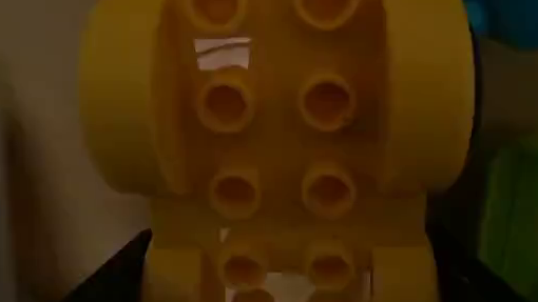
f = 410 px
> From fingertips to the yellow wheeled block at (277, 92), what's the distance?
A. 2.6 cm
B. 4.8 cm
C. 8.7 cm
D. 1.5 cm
B
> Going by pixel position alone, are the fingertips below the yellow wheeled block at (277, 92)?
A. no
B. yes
B
